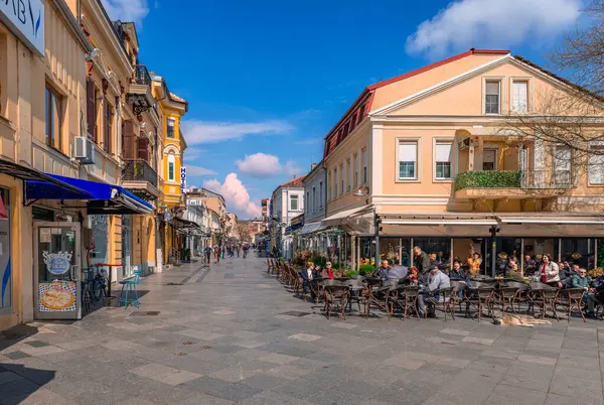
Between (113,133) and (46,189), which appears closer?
(46,189)

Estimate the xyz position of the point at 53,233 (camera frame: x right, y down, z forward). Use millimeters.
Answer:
(-5312, 657, 9820)

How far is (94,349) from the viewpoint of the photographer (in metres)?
7.45

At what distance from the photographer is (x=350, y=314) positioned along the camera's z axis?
37.4 feet

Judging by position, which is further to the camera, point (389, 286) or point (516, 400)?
point (389, 286)

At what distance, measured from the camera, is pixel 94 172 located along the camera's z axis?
1448 cm

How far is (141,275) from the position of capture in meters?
22.7

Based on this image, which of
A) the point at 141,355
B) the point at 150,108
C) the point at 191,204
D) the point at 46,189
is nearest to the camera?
the point at 141,355

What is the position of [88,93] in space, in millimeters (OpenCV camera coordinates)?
(-6466, -3302, 13867)

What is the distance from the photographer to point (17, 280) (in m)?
9.00

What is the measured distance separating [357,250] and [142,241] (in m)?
11.6

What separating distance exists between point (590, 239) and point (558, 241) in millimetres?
1256

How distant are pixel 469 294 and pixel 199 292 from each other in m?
8.81

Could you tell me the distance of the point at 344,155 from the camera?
25.5 metres

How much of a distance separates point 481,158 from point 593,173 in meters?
4.86

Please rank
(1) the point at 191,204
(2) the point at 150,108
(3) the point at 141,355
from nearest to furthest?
(3) the point at 141,355 < (2) the point at 150,108 < (1) the point at 191,204

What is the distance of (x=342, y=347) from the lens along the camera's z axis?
788 cm

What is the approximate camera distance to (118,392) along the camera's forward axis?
17.7ft

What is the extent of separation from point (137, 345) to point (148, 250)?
64.8 ft

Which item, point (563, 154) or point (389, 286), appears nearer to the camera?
point (389, 286)

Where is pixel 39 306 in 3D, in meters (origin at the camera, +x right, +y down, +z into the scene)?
(-5.48, 2.18, 9.59)

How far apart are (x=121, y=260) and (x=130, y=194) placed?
8556 mm

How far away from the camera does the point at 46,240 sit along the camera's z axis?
9.82 metres
